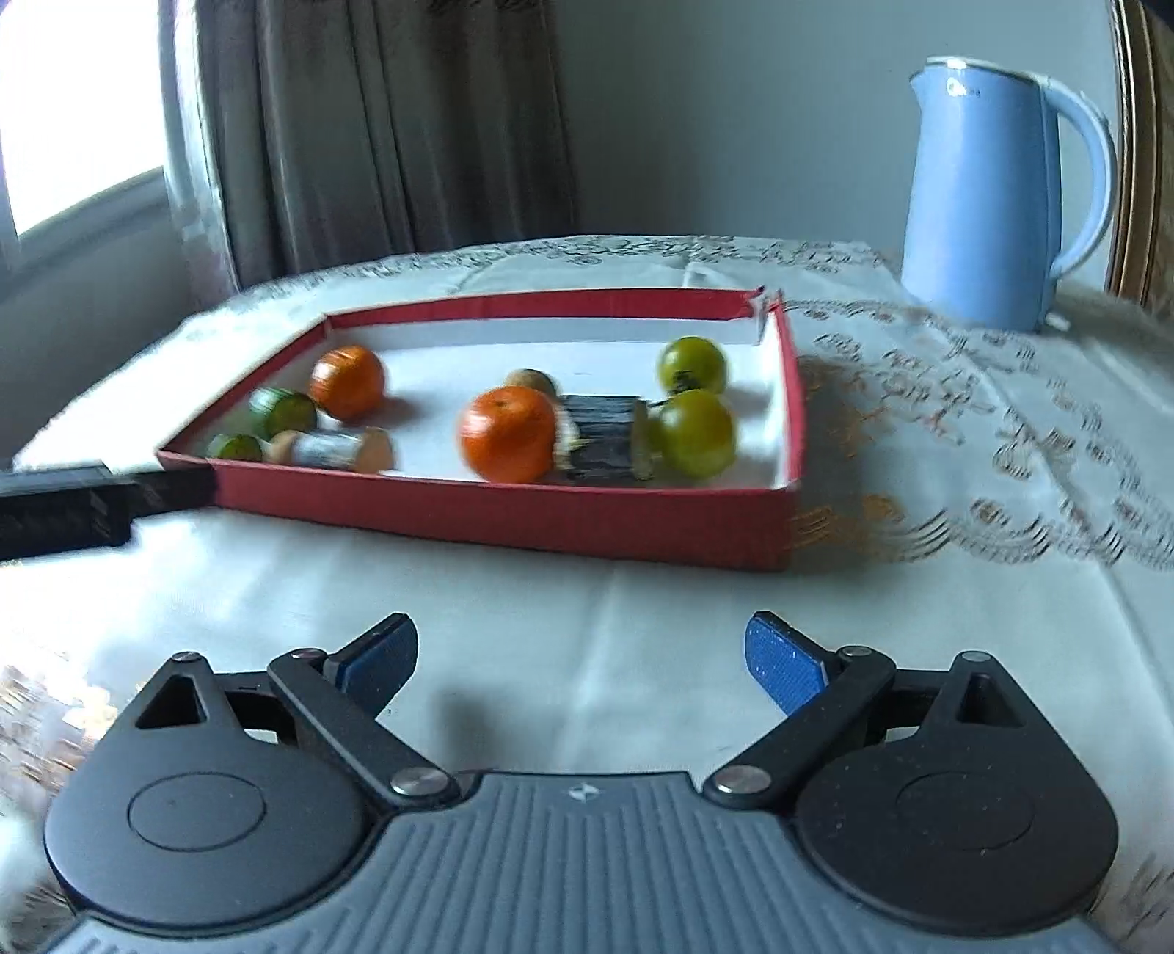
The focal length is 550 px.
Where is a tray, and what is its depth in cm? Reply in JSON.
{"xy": [442, 352], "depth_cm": 35.3}
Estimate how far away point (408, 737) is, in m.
0.141
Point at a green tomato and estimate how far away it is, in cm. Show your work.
Position in the image: (690, 362)
Endpoints: (657, 365), (725, 364)
Apparent span = sqrt((725 - 657)^2 + (365 - 364)^2) = 68 px
Physical span: about 3.3 cm
Distance from the camera = focal length * physical span / apparent span = 550 * 3.3 / 68 = 26.7 cm
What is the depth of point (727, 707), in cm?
14.1
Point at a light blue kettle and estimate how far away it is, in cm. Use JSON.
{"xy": [984, 260], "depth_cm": 32.7}
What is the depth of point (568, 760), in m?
0.133
